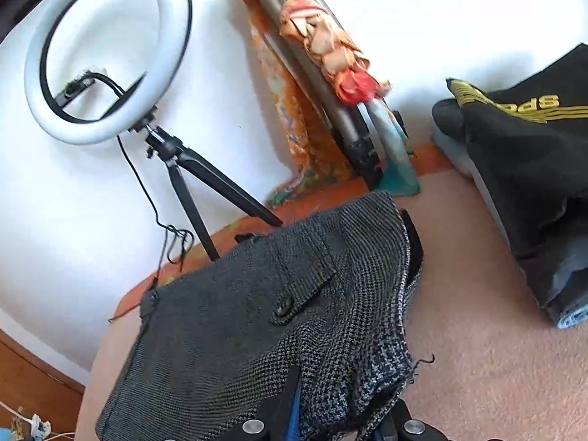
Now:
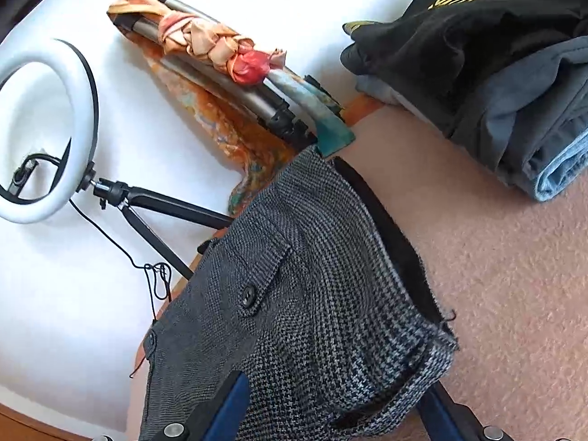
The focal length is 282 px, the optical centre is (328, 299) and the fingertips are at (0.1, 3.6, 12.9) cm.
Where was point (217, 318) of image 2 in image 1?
[241, 313]
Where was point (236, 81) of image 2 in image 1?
[338, 95]
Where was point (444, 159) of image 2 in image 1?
[499, 260]
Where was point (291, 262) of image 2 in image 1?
[332, 287]
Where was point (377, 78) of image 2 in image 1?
[464, 151]
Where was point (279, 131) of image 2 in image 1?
[355, 157]
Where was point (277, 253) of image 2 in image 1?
[322, 275]
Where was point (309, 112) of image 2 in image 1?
[388, 151]
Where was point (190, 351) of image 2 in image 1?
[200, 332]
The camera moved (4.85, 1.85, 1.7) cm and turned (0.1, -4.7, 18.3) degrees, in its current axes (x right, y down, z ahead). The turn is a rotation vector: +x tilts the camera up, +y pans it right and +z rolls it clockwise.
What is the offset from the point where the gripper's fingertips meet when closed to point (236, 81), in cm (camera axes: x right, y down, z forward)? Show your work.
Same point in image 1: (338, 95)
Lens distortion: too large to triangulate
Estimated depth ≈ 17.9 cm
Right of the camera ≈ -8.0 cm
Down from the camera ≈ -18.9 cm
From the fingertips = (right, down, depth) − fingertips = (-8.0, -18.9, 17.9) − (0.1, 3.6, 12.9) = (-8.1, -22.5, 5.0) cm
Between the fingers? no
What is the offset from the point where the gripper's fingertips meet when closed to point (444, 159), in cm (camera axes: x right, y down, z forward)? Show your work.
Same point in image 1: (499, 260)
Lens distortion: too large to triangulate
Estimated depth ≈ 15.6 cm
Right of the camera ≈ 7.6 cm
Down from the camera ≈ -9.1 cm
From the fingertips = (right, down, depth) − fingertips = (7.6, -9.1, 15.6) − (0.1, 3.6, 12.9) = (7.5, -12.7, 2.7) cm
Between the fingers? no
